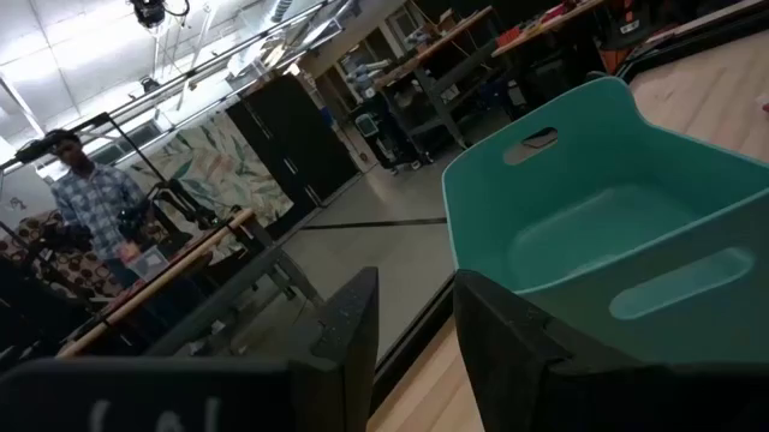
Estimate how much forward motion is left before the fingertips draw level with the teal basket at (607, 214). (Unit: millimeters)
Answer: About 266 mm.
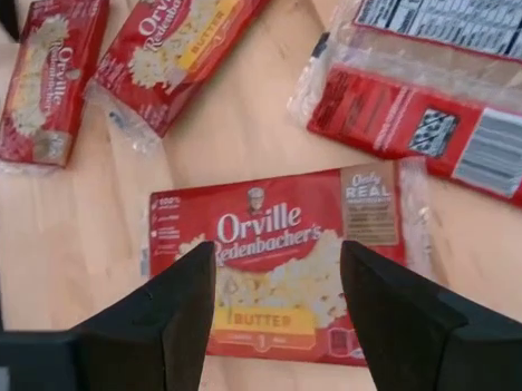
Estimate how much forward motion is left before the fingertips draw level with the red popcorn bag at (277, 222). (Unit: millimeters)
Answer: About 94 mm.
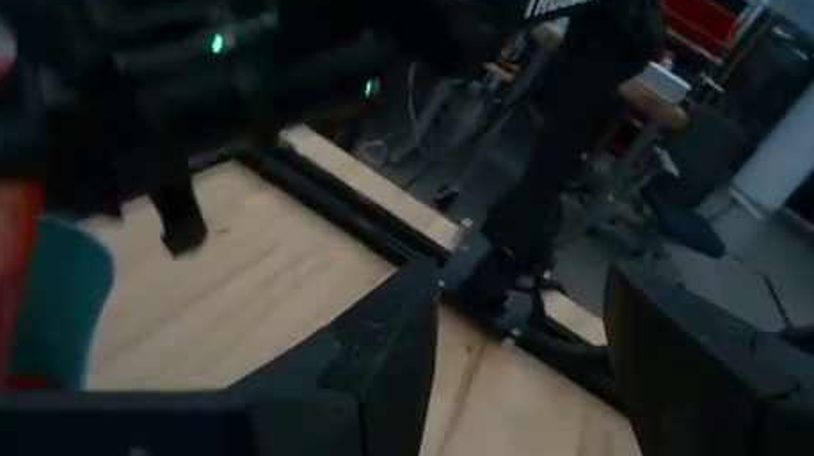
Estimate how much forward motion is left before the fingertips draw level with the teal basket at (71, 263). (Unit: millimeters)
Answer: About 220 mm.
